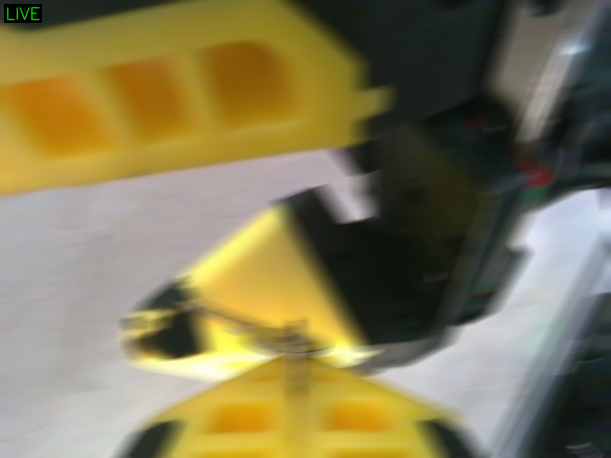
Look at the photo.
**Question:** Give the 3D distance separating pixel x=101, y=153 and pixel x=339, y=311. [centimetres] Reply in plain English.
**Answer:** 7.6 cm

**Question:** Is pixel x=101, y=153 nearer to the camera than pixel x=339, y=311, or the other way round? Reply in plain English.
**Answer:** It looks like pixel x=101, y=153 is nearer.

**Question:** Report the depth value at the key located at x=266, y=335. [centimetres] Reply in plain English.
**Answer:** Somewhere near 9.4 cm.

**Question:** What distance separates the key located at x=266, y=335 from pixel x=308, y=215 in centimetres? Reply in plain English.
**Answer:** Best guess: 4.5 cm.

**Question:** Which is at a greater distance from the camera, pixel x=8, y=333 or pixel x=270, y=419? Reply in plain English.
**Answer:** It's pixel x=8, y=333.

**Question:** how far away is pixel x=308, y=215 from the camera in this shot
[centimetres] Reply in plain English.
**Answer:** Pixel x=308, y=215 sits about 12.7 cm away.

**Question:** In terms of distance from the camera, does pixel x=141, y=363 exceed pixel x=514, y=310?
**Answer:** No

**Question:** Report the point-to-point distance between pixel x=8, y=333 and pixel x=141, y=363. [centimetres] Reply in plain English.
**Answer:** Close to 15.9 cm.

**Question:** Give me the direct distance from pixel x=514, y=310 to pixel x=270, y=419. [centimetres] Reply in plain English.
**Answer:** Straight line: 33.0 cm.

